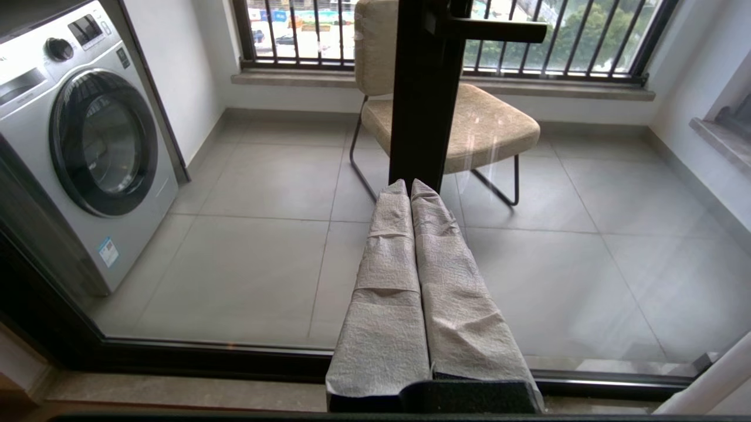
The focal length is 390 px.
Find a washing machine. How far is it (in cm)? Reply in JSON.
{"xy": [79, 129], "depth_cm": 111.7}
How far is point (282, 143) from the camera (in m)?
2.00
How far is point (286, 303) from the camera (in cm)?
137.5
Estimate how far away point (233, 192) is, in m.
1.75
